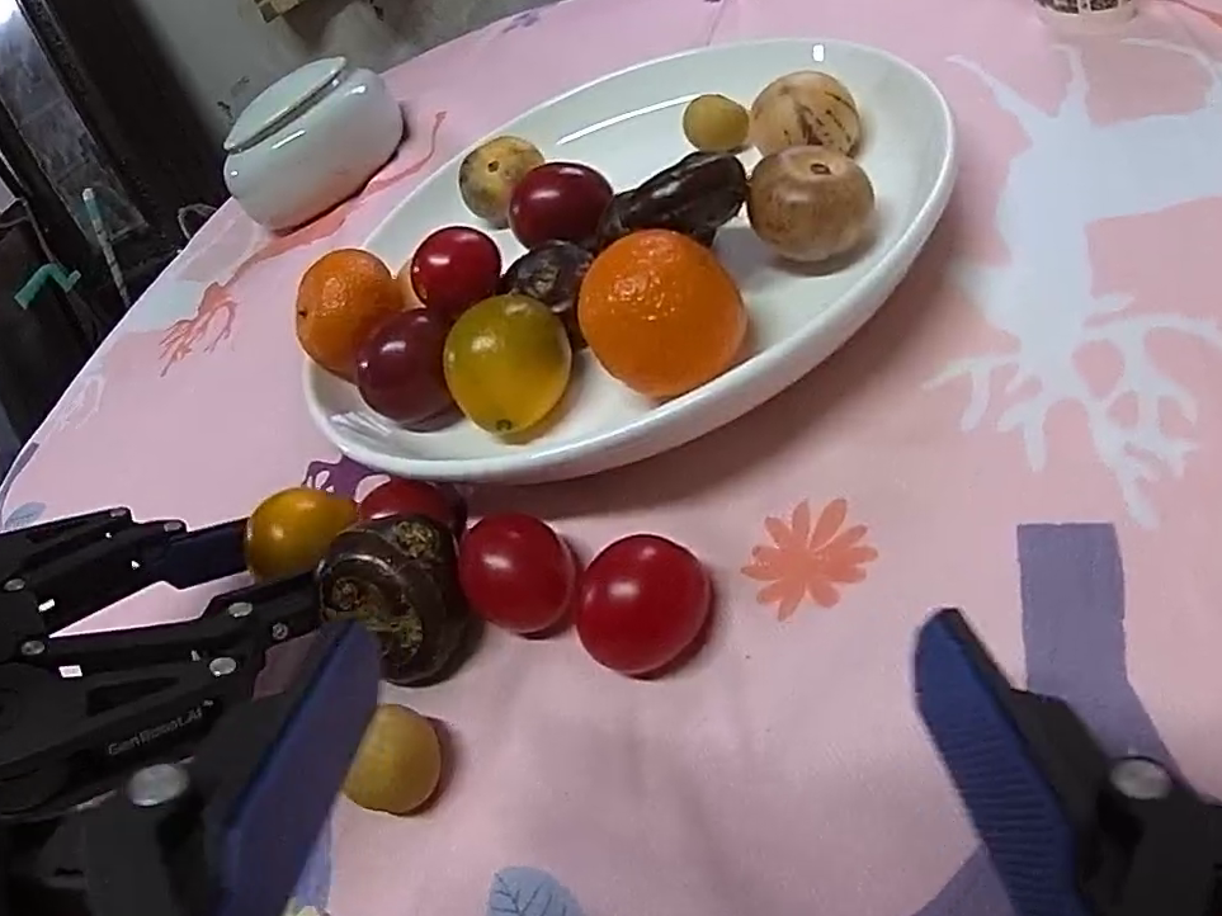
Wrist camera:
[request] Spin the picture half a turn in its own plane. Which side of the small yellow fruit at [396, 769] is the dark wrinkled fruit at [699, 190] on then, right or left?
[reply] Left.
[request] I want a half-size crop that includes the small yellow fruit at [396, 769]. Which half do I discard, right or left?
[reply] Right.
